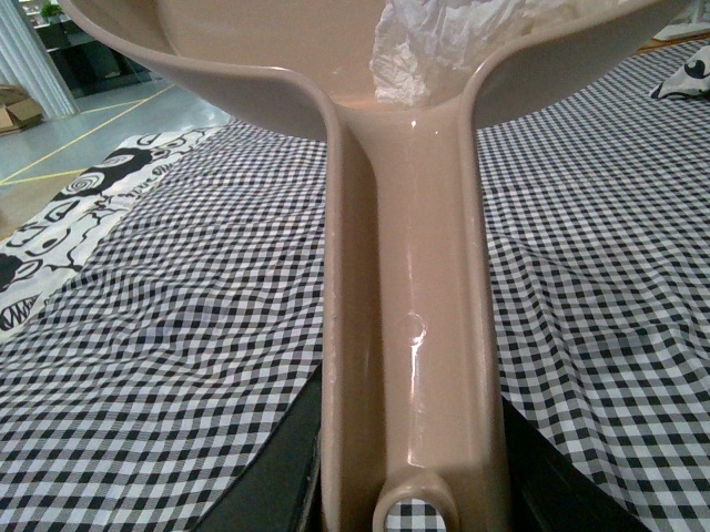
[INFO] distance camera to the pale pink dustpan at 406,288 (inches): 4
[INFO] viewer distance to the trash at 427,50 (inches): 5
[INFO] farther object (the spot at 407,406 | the spot at 673,316): spot at 673,316
